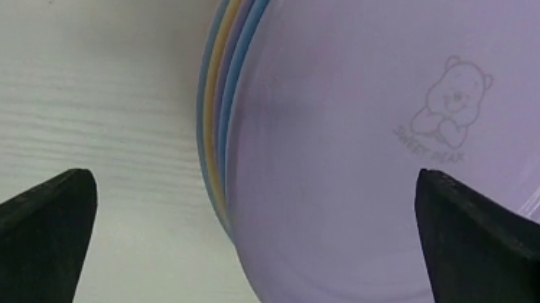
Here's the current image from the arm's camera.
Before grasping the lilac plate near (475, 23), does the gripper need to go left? no
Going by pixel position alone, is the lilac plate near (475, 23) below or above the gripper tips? In the camera image, the lilac plate near (475, 23) is above the gripper tips.
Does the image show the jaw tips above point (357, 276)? Yes.
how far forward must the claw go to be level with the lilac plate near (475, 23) I'd say 84 mm.
